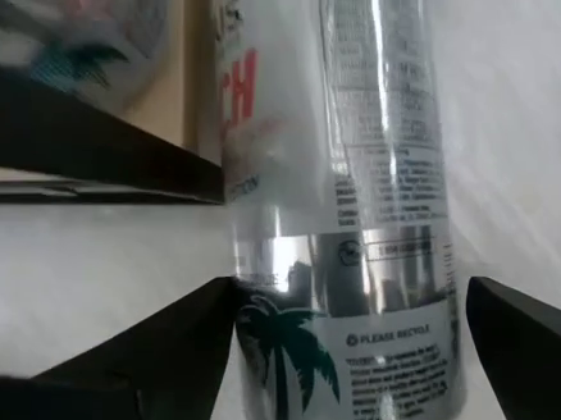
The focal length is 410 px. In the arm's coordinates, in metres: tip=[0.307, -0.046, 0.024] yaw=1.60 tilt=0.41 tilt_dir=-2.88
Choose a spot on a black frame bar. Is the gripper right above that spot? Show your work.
Black frame bar: pixel (63, 142)
Where the gripper would land: (354, 298)
Error right in the picture ≈ -0.039 m
Error up in the picture ≈ 0.027 m
Picture right, in the arm's axes = (cos(yaw), sin(yaw)) = (cos(1.60), sin(1.60)) = (-0.029, 1.000)
Picture up, in the arm's axes = (-sin(yaw), cos(yaw)) = (-1.000, -0.029)
Move = error right · picture right + error up · picture up = -0.039 · (-0.029, 1.000) + 0.027 · (-1.000, -0.029) = (-0.026, -0.040) m
New position = tip + move = (0.307, -0.046) + (-0.026, -0.040) = (0.281, -0.086) m
Distance to move = √((-0.026)² + (-0.040)²) = 0.048 m
Lined up (within 0.02 m)? 0.048 ≥ 0.02, so no
